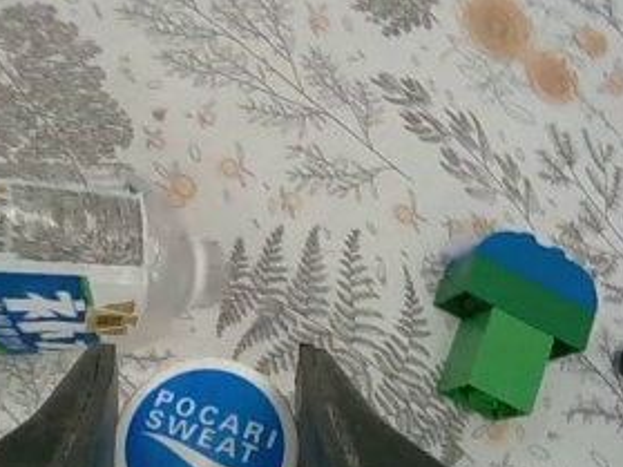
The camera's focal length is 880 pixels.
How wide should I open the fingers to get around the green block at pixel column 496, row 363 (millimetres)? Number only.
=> 40
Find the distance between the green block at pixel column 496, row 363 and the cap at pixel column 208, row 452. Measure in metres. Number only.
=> 0.296
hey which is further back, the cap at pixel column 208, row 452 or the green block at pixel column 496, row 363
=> green block
